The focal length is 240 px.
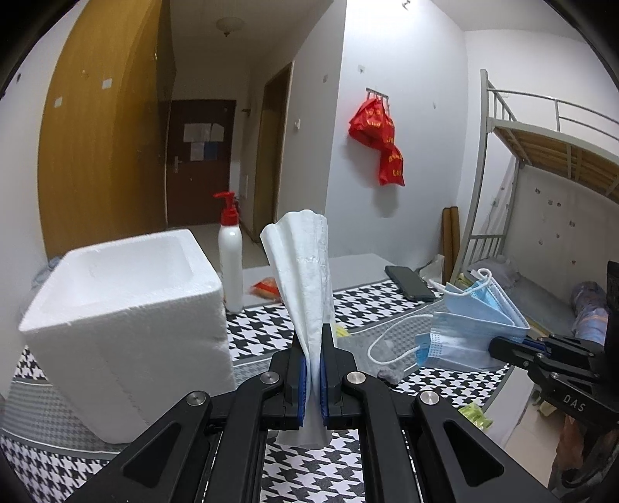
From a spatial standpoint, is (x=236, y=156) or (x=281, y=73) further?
(x=236, y=156)

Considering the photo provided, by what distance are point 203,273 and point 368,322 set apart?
308 millimetres

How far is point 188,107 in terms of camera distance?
102.33 inches

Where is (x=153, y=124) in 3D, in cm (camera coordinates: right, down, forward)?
(-156.7, -143.6, 164.3)

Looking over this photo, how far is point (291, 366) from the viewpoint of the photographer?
0.085m

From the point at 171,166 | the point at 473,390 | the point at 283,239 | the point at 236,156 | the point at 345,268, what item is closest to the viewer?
the point at 283,239

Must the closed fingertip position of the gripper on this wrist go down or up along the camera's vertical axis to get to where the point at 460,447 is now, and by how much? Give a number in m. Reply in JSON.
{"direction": "down", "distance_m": 0.018}

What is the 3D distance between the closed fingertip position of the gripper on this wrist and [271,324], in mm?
255

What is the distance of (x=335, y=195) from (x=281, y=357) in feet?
4.654

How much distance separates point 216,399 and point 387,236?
6.012 ft

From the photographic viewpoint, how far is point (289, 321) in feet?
1.265

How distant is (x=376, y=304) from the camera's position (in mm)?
459

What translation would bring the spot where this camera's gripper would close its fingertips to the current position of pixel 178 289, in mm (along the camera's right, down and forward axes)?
(-90, -21, 14)

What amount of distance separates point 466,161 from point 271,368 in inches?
104.33

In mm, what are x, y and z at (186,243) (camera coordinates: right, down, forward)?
(-131, -27, 225)

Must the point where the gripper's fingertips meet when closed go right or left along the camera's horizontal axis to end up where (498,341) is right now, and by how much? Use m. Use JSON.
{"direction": "right", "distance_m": 0.150}

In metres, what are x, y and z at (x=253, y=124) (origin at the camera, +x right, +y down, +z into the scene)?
(-0.739, -1.867, 2.612)

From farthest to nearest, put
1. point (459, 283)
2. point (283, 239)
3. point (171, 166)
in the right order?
point (171, 166), point (459, 283), point (283, 239)

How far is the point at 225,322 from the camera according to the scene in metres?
0.170

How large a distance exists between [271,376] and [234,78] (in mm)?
4133

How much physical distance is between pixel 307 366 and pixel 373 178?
5.240 ft

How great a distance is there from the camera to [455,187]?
1.962 m

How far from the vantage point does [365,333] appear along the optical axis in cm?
37.2

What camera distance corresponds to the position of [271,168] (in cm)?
257.4

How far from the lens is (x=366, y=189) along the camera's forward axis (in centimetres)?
149.9

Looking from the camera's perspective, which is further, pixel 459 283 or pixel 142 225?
pixel 142 225

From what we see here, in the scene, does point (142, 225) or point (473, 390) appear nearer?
point (473, 390)
